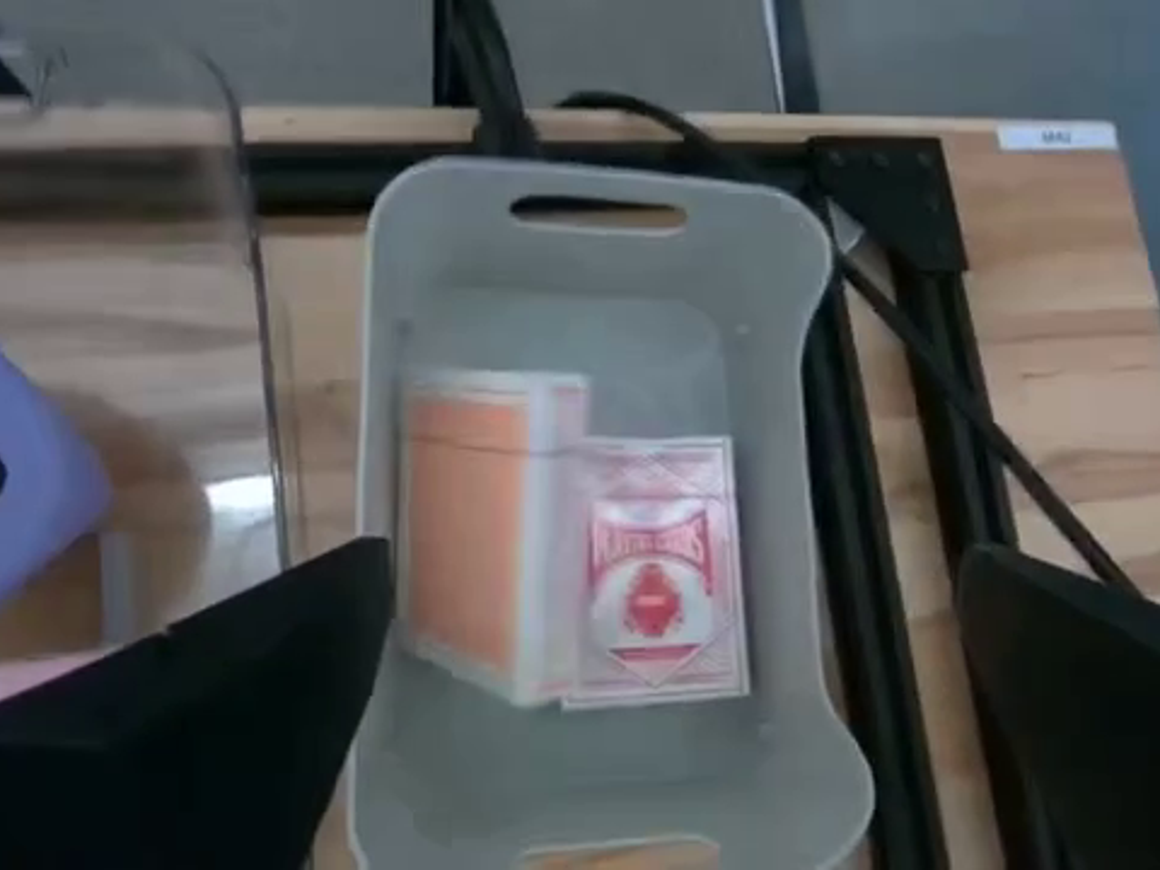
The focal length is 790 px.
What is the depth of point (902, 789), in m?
0.285
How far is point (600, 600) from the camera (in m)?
0.251
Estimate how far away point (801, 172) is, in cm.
32.6
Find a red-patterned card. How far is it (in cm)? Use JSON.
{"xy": [663, 627], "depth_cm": 25.8}
